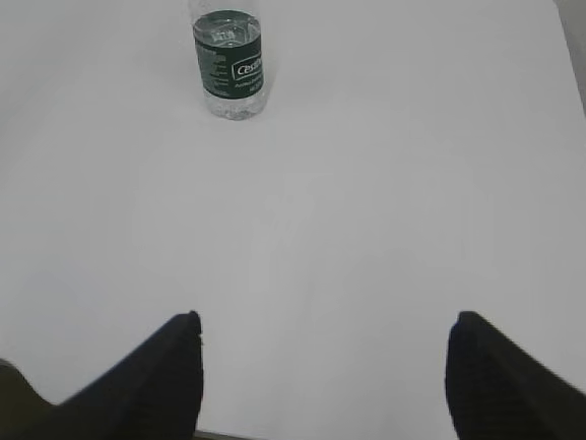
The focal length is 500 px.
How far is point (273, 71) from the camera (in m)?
0.542
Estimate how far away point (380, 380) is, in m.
0.338
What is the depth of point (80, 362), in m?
0.333
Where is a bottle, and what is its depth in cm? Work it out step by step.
Position in the image: (230, 63)
Edge pixels: (197, 62), (262, 53)
Size in the image = √((262 − 197)² + (62 − 53)²) = 66 px
True size ≈ 5.9 cm
Distance = focal length × true size / size in the image = 500 × 5.9 / 66 = 44.7 cm
